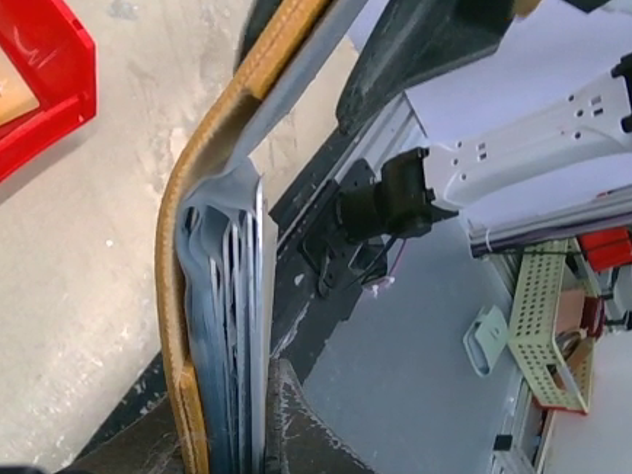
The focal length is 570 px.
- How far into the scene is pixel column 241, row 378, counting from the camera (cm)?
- 8.6 cm
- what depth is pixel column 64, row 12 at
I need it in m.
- 0.395 m
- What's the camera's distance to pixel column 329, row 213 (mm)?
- 697 mm
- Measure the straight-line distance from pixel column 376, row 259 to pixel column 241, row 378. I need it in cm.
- 67.0 cm
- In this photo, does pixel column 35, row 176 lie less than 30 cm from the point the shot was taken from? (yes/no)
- no
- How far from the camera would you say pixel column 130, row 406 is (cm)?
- 44.7 cm
